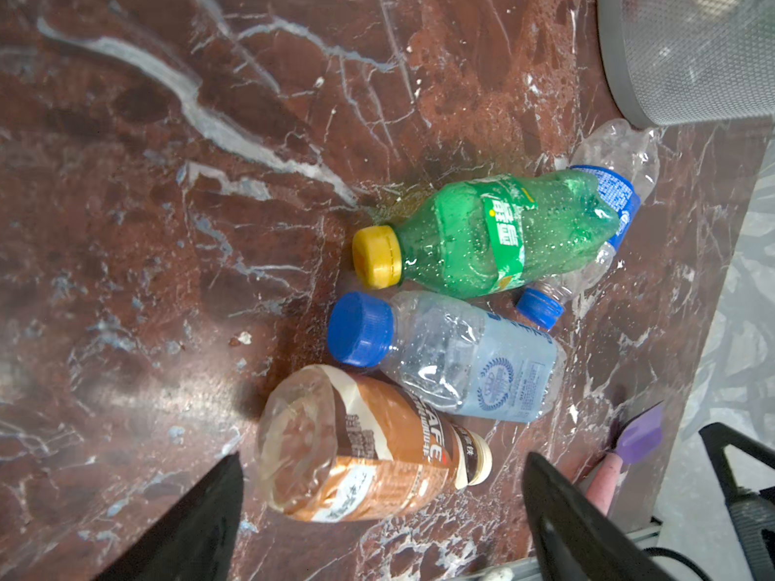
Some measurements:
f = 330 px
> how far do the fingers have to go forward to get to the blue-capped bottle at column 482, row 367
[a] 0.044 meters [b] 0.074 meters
b
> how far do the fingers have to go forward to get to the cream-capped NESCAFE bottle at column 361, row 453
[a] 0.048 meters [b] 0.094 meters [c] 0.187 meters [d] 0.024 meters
d
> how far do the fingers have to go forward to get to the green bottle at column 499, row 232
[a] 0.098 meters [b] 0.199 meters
a
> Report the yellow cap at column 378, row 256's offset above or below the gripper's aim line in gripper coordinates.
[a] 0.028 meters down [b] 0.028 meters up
b
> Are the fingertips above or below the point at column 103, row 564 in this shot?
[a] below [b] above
b
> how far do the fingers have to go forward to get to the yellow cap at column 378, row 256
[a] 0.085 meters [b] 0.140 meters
a
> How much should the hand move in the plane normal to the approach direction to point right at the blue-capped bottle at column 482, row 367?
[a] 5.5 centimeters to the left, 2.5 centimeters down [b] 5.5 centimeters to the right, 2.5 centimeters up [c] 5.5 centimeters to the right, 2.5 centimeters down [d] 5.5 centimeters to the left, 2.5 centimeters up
c
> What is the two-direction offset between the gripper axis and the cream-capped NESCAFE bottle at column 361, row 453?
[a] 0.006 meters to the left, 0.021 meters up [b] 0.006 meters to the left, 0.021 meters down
b
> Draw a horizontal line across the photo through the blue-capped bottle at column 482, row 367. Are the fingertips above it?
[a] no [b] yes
a
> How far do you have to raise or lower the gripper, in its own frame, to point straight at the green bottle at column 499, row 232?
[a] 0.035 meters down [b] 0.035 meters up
b
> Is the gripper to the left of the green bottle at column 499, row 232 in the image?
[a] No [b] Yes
b
